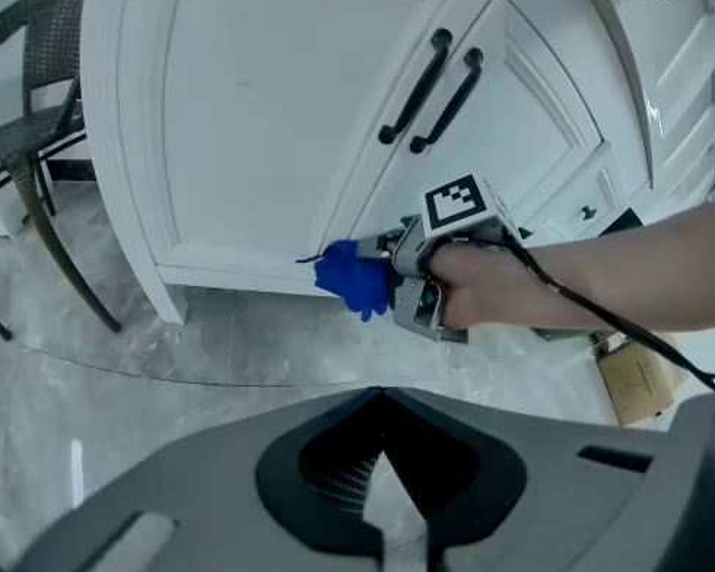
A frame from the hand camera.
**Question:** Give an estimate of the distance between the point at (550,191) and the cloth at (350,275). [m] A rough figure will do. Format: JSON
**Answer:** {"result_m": 0.37}

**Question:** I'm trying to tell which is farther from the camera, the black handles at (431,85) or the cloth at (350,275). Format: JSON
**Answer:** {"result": "cloth"}

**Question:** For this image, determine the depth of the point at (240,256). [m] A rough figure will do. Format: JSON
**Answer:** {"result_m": 0.32}

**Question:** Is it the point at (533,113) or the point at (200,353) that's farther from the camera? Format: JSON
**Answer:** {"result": "point at (200,353)"}

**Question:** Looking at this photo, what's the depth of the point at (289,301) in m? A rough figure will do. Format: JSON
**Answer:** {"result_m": 0.59}

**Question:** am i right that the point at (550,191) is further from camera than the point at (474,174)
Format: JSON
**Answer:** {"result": true}

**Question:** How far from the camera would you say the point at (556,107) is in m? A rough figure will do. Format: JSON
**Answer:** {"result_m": 0.16}

